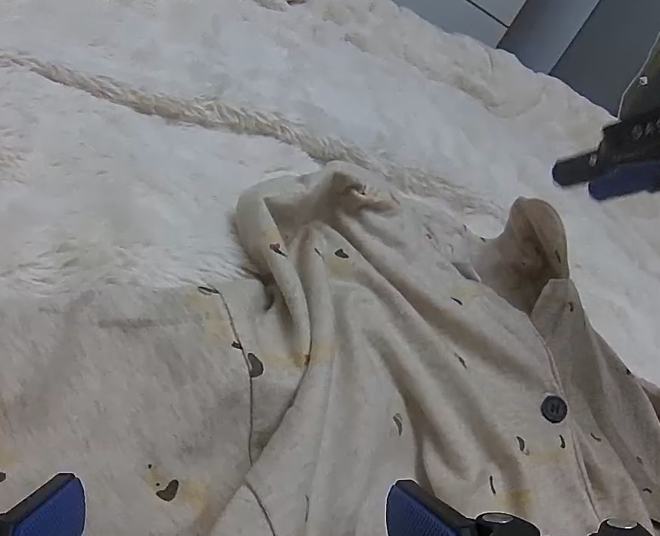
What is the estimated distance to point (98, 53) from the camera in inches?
13.69

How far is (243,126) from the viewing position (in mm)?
368

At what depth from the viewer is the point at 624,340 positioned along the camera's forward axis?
522 millimetres

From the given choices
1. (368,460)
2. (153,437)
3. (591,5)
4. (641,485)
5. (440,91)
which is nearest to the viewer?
(153,437)

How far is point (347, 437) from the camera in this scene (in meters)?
0.224

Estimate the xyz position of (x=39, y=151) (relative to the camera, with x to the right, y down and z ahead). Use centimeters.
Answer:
(-13.7, -6.1, 24.8)

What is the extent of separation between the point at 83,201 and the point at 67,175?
0.066 feet

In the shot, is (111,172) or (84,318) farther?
(111,172)

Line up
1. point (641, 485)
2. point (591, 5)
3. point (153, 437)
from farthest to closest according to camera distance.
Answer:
point (591, 5), point (641, 485), point (153, 437)

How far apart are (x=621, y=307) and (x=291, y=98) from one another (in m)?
0.436

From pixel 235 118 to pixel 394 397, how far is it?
21.6 centimetres

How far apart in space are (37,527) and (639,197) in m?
1.229

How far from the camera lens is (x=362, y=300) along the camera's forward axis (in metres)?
0.270

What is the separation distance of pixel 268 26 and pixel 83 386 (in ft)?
1.980

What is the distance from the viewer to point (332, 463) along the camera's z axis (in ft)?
0.692

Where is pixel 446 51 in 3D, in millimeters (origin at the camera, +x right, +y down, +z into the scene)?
(255, -455, 1116)

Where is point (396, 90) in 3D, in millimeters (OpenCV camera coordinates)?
(97, -247, 765)

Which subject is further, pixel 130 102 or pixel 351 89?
pixel 351 89

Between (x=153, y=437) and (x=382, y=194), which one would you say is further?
(x=382, y=194)

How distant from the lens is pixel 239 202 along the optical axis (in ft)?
0.913

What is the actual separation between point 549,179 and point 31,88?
780 mm

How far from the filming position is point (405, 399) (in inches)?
9.58

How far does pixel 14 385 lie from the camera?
0.520 feet
